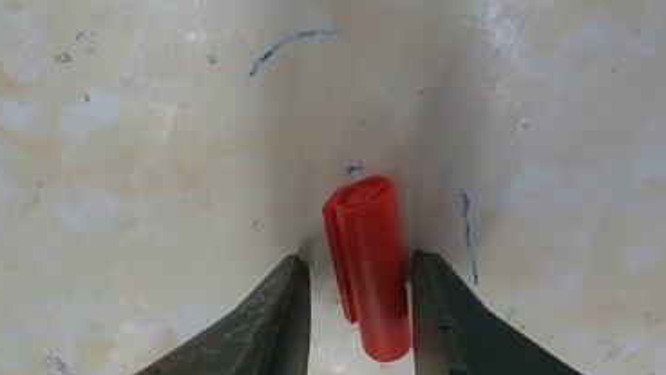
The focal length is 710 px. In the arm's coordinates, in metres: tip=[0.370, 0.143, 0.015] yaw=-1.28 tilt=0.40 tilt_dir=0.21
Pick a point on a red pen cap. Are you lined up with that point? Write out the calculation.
Red pen cap: pixel (362, 218)
Going straight down, the gripper lands at: (362, 261)
Gap right in the image ≈ 0.001 m
Gap up in the image ≈ 0.016 m
Image right, in the arm's axes = (cos(yaw), sin(yaw)) = (cos(-1.28), sin(-1.28)) = (0.287, -0.958)
Image up, in the arm's axes = (-sin(yaw), cos(yaw)) = (0.958, 0.287)
Move = gap right × image right + gap up × image up = 0.001 × (0.287, -0.958) + 0.016 × (0.958, 0.287) = (0.016, 0.004) m
New position = tip + move = (0.370, 0.143) + (0.016, 0.004) = (0.386, 0.147) m
Distance to move = √(0.016² + 0.004²) = 0.016 m
Lined up (within 0.02 m)? 0.016 < 0.02, so yes
